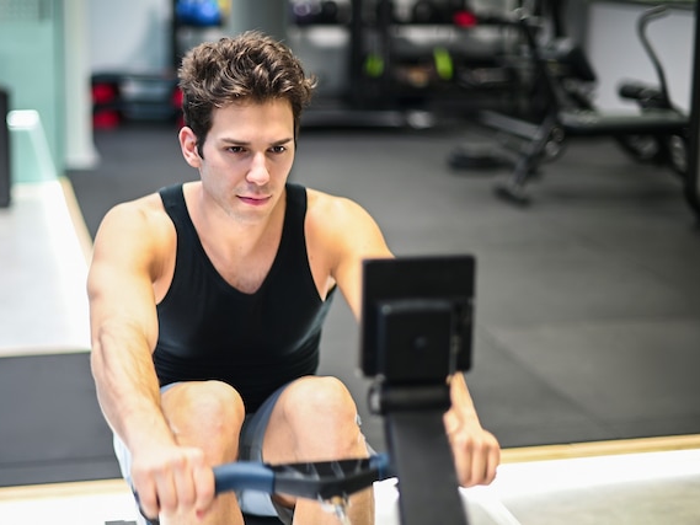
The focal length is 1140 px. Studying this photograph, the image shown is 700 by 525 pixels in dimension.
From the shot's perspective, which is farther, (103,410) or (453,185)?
(453,185)

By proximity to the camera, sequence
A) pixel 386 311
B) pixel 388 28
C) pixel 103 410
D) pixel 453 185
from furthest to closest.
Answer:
pixel 388 28 → pixel 453 185 → pixel 103 410 → pixel 386 311

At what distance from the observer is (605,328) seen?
3975 millimetres

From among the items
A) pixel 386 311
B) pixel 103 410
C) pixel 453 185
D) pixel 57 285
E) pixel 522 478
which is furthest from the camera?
pixel 453 185

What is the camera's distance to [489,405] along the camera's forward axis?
3.23 metres

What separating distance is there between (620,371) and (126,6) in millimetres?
5728

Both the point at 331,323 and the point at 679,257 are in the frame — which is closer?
the point at 331,323

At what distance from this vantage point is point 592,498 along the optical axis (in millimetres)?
2379

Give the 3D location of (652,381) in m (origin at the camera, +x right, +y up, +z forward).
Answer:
(0.92, -0.36, 3.47)

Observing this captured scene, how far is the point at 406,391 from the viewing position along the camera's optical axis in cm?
130

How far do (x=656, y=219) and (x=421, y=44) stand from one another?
3.57m

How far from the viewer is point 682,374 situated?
3529 mm

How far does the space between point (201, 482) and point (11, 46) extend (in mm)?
4829

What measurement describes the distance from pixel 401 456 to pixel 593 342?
104 inches

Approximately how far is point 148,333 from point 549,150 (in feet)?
16.1

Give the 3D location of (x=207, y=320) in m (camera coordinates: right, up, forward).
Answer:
(-0.24, -0.10, 1.91)

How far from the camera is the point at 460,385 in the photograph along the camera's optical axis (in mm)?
1570

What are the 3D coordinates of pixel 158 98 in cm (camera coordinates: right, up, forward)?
(-134, 114, 792)

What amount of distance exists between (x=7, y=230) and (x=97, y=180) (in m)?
1.02

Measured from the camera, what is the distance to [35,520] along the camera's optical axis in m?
2.22

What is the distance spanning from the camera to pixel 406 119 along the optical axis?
8.07 metres

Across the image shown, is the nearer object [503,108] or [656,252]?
[656,252]

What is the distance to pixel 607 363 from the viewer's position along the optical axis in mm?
3629
